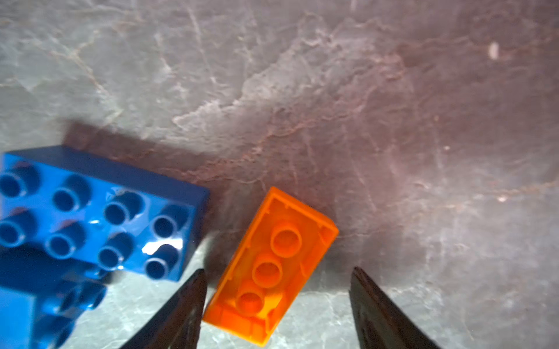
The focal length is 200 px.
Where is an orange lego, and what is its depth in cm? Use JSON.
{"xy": [290, 235], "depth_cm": 7.9}
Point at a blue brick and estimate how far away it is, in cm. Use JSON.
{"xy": [90, 208], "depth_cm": 6.8}
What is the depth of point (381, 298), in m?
0.070
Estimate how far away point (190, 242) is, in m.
0.077
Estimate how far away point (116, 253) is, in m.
0.071
